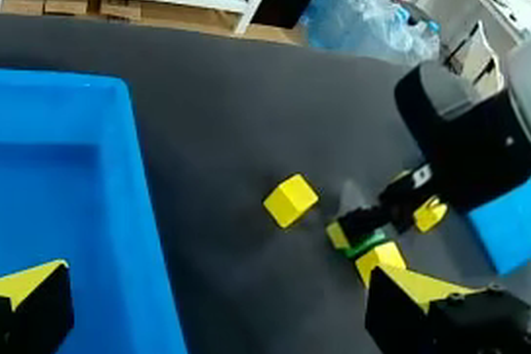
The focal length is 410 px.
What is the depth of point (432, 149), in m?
0.26
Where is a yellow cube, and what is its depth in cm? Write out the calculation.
Pixel: (291, 196)
Opposite edges: (271, 216), (308, 184)
Apparent span = √((308 - 271)² + (216 - 184)²) = 49 px
True span ≈ 4.3 cm
Distance from the camera = focal length × true span / apparent span = 410 × 4.3 / 49 = 36.0 cm
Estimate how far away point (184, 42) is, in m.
0.47
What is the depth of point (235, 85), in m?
0.46
